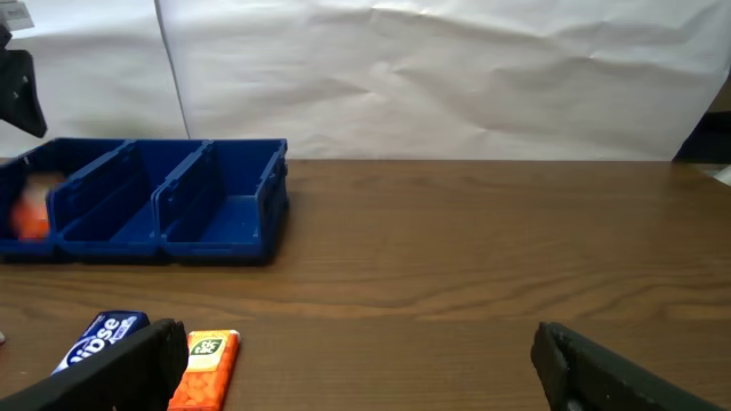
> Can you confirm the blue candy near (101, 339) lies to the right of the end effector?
No
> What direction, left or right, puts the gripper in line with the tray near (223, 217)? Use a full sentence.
To line up with the tray near (223, 217), the gripper must shift left.
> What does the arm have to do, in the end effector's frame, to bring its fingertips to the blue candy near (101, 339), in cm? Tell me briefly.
Go 18.7 centimeters left, 13.1 centimeters down and 11.0 centimeters forward.
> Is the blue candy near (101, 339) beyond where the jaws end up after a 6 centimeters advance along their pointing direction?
Yes
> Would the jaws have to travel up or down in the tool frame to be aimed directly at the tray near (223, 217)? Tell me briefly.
It's down.
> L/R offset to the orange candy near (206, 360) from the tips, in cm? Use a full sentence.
Measured left/right from the fingertips, the orange candy near (206, 360) sits 11.3 centimeters left.
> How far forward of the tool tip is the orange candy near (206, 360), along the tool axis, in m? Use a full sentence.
Only counting the approach direction, the orange candy near (206, 360) is forward of the fingertip plane by 0.105 meters.
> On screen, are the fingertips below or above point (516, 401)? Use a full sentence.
In the shot, the fingertips are above point (516, 401).
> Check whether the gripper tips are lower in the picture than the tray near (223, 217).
Yes.
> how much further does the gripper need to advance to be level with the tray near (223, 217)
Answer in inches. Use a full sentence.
The approach-axis offset between the TCP and the tray near (223, 217) is 12.6 inches.
